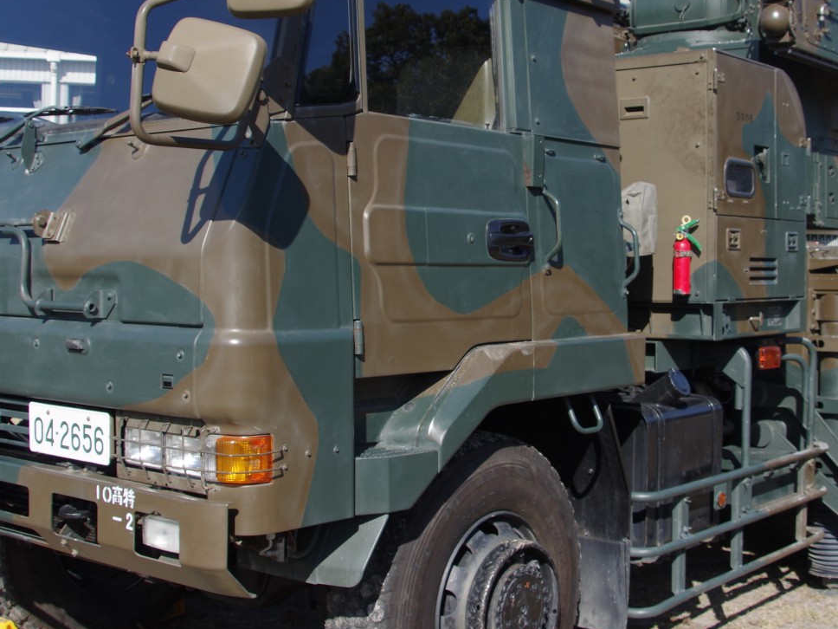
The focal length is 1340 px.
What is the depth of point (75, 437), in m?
3.96
